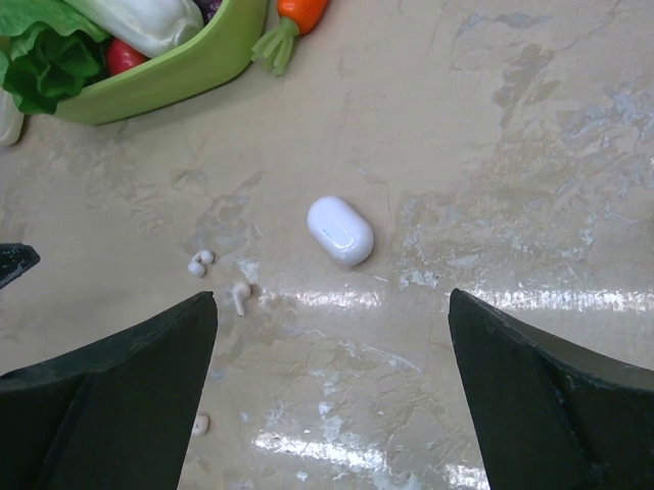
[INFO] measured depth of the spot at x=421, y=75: 14.0in
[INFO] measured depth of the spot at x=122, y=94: 17.4in
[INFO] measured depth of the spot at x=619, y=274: 10.2in
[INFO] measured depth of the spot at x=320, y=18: 16.6in
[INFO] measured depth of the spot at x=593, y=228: 10.7in
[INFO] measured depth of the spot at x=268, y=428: 13.1in
